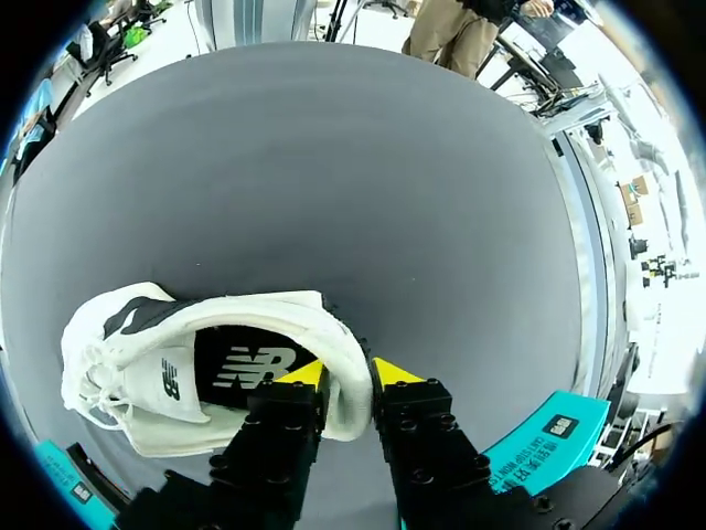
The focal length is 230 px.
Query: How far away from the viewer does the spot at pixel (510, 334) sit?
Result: 24.3 centimeters
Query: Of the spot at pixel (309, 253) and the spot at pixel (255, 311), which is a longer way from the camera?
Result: the spot at pixel (309, 253)
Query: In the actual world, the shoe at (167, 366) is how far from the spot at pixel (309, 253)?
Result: 14.0 centimeters
